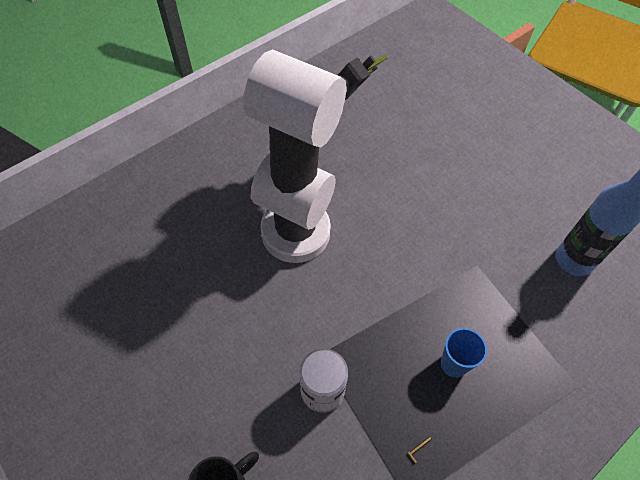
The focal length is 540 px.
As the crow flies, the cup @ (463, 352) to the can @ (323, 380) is 272 millimeters.
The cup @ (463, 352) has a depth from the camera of 935 millimeters.
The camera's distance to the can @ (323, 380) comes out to 813 millimeters.
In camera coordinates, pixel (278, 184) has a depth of 889 millimeters.
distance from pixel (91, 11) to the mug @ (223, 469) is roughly 2700 millimeters
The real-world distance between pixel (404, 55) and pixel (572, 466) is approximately 964 millimeters.
